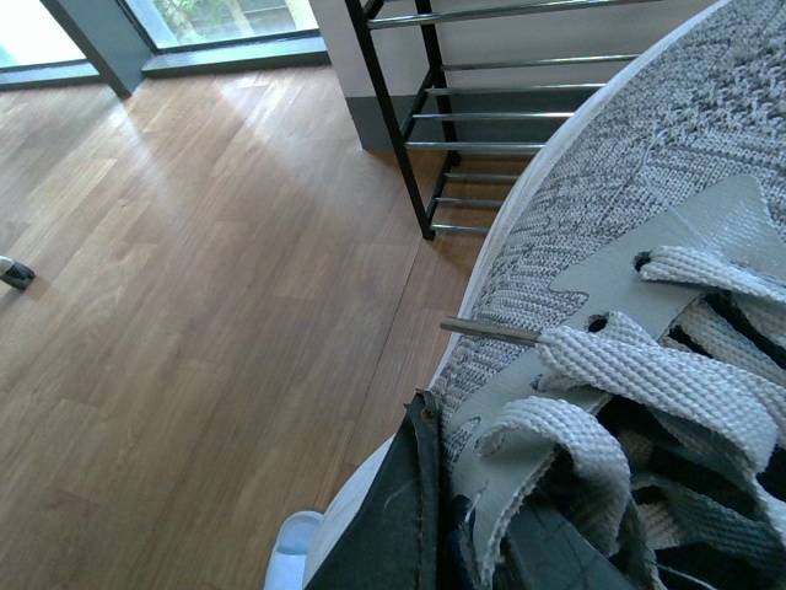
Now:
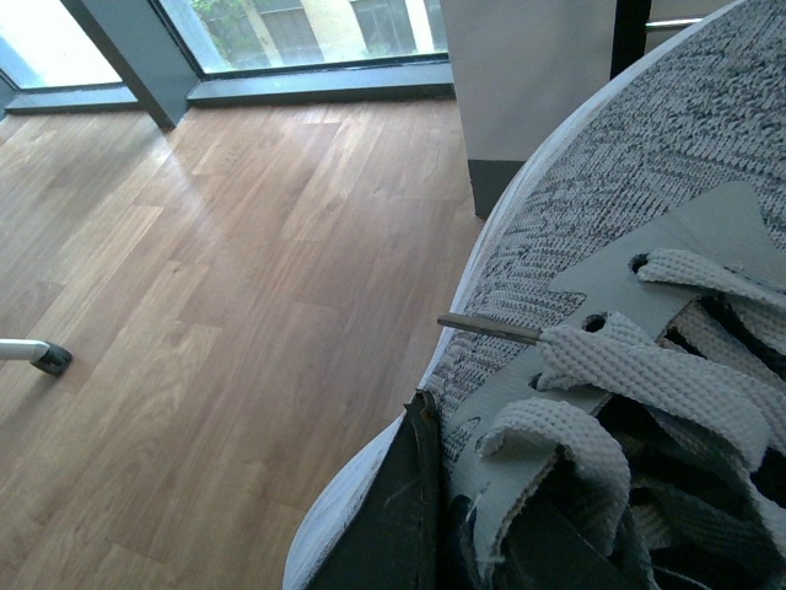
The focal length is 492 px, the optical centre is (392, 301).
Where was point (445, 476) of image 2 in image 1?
on the gripper
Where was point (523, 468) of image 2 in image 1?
on the gripper
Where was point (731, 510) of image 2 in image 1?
on the gripper
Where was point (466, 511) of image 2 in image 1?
on the gripper
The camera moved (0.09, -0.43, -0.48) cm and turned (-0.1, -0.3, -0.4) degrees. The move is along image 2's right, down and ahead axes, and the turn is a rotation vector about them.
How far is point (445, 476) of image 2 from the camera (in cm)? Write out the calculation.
Match in image 1: it moves with the camera, so can't triangulate
Estimated depth ≈ 7.7 cm
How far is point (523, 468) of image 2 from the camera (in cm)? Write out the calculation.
Match in image 1: it moves with the camera, so can't triangulate
Estimated depth ≈ 6.6 cm
